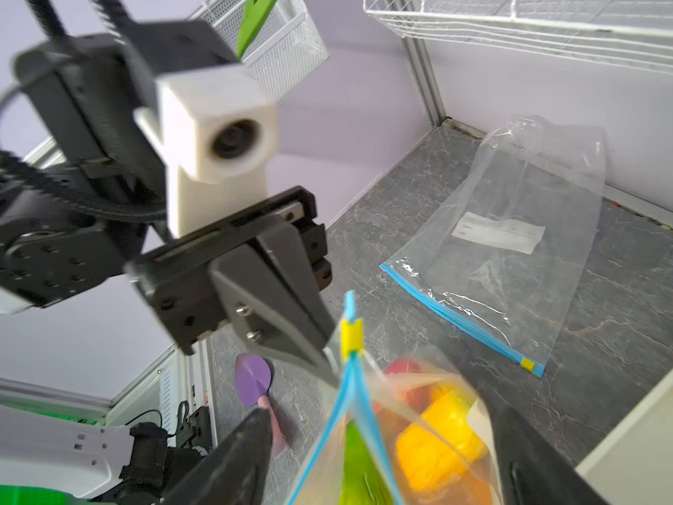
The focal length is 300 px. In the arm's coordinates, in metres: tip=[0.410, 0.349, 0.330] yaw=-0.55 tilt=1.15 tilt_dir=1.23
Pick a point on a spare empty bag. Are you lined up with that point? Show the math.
Spare empty bag: at (504, 258)
Where the gripper would land if lowered vertically: (502, 478)
Offset right in the picture: about 0.062 m
Offset up in the picture: about 0.251 m
Picture right, in the arm's axes = (cos(yaw), sin(yaw)) = (cos(-0.55), sin(-0.55)) = (0.853, -0.523)
Picture up, in the arm's axes = (-sin(yaw), cos(yaw)) = (0.523, 0.853)
Move = offset right * picture right + offset up * picture up = 0.062 * (0.853, -0.523) + 0.251 * (0.523, 0.853) = (0.184, 0.182) m
Goal = tip + move = (0.410, 0.349) + (0.184, 0.182) = (0.594, 0.531) m
Length of the move = sqrt(0.184^2 + 0.182^2) = 0.259 m
Lined up (within 0.02 m)? 0.259 >= 0.02, so no
